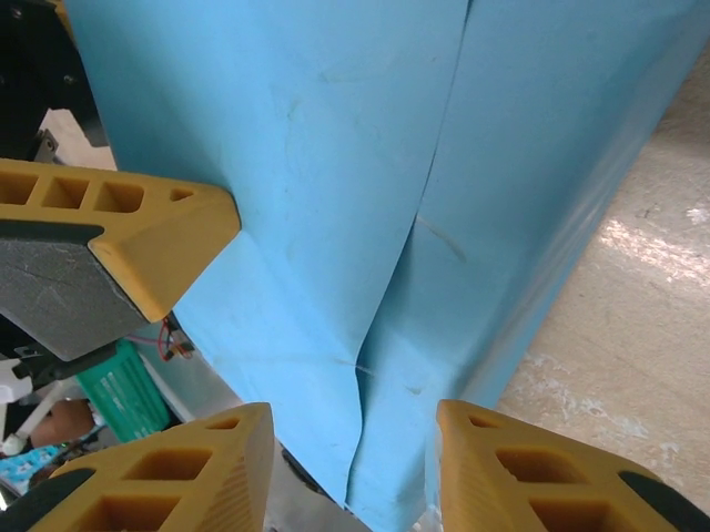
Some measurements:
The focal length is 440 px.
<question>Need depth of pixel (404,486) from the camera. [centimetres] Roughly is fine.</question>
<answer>14</answer>
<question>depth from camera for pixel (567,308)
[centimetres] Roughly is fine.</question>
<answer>15</answer>
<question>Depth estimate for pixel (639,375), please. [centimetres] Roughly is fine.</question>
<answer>14</answer>
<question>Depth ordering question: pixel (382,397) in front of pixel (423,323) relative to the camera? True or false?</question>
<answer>False</answer>
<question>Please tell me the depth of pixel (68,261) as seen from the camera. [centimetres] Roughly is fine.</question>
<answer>10</answer>
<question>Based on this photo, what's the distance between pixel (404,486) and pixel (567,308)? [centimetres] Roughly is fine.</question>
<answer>8</answer>
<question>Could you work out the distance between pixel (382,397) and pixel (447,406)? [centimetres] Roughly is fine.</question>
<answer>3</answer>
